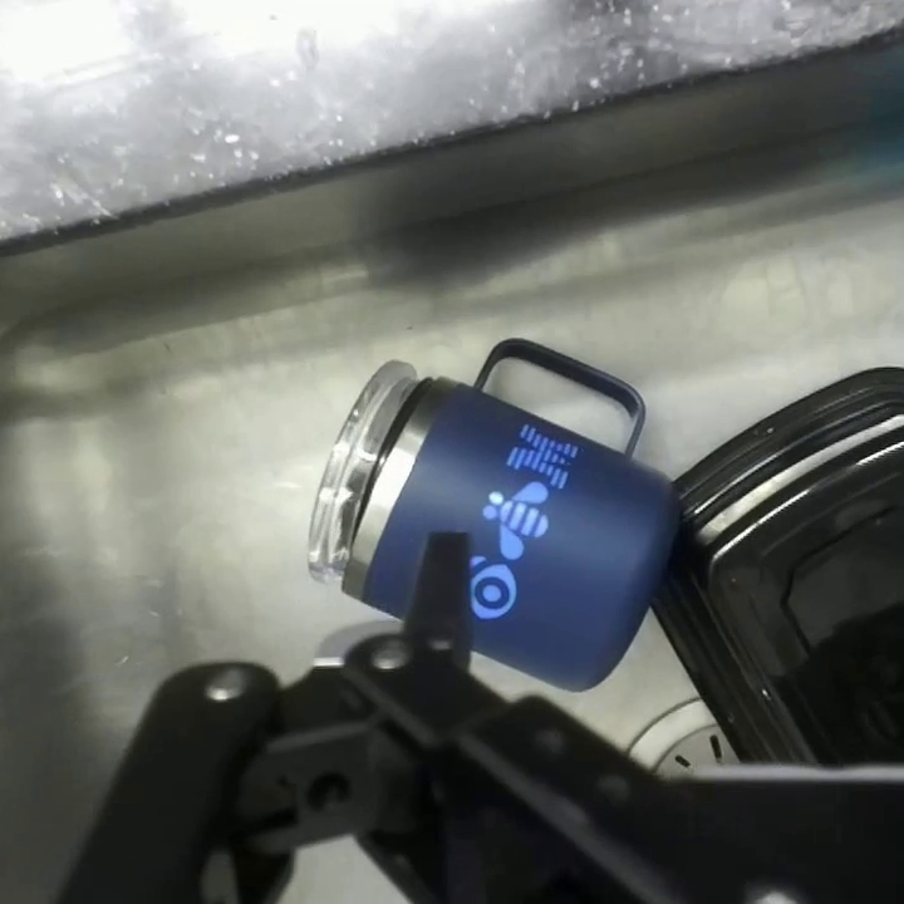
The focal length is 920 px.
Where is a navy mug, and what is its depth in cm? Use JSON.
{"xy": [451, 462], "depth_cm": 30.3}
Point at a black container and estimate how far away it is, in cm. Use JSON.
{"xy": [814, 607], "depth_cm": 34.3}
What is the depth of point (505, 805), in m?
0.09
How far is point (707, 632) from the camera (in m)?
0.35
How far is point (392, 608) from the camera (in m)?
0.32
